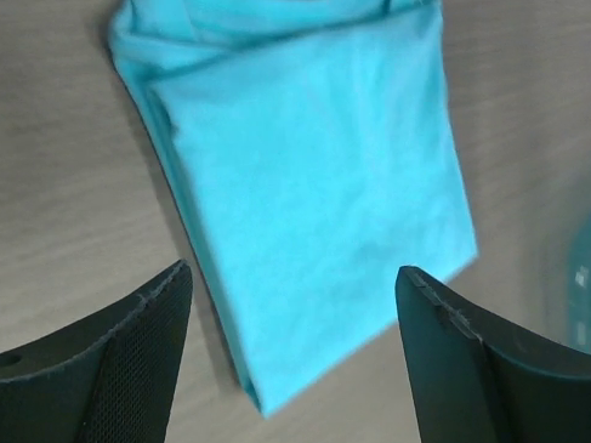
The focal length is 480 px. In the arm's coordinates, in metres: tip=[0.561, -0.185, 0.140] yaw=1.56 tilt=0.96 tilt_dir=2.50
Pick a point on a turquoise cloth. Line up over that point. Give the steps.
Turquoise cloth: at (295, 112)
Going straight down, the gripper lands at: (143, 219)
Error right in the image: about 0.079 m
Error up in the image: about 0.055 m
Image right, in the arm's axes = (cos(yaw), sin(yaw)) = (cos(1.56), sin(1.56)) = (0.011, 1.000)
Image up, in the arm's axes = (-sin(yaw), cos(yaw)) = (-1.000, 0.011)
Move = error right * image right + error up * image up = 0.079 * (0.011, 1.000) + 0.055 * (-1.000, 0.011) = (-0.054, 0.080) m
New position = tip + move = (0.561, -0.185) + (-0.054, 0.080) = (0.507, -0.105) m
Length of the move = sqrt((-0.054)^2 + 0.080^2) = 0.097 m
Already lined up (within 0.02 m)? 0.097 >= 0.02, so no
